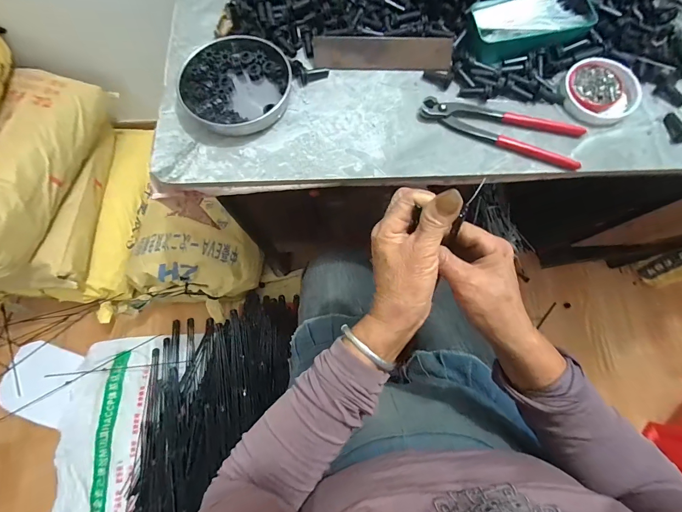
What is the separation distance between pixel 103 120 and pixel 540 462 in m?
1.456

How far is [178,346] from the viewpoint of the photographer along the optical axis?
1123 millimetres

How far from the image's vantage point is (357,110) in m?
0.422

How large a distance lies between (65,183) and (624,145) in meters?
1.259

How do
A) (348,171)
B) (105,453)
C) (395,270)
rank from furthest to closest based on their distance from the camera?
(105,453)
(348,171)
(395,270)

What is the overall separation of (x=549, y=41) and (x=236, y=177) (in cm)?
44.9

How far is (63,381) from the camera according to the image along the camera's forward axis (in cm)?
111.5

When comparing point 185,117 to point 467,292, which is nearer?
point 467,292

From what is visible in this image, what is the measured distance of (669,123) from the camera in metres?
0.413

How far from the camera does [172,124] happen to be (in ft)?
1.388

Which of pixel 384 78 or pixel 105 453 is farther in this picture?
pixel 105 453

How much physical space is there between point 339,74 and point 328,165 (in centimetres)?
14.3

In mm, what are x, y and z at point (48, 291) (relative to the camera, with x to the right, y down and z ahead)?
(-961, 118, 1054)

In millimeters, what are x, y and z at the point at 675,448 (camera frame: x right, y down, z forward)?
(1057, 607, 1014)

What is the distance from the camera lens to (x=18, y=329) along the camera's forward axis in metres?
1.205

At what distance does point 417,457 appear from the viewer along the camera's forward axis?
28.3cm

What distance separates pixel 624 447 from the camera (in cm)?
28.3

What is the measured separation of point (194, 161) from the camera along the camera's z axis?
1.336 ft

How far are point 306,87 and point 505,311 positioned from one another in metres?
0.371

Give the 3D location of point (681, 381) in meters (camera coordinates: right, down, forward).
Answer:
(1.184, 0.436, 1.114)

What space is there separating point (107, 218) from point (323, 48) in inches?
39.91

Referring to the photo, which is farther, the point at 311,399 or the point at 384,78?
the point at 384,78

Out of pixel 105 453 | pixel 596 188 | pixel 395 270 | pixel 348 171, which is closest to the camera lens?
pixel 395 270
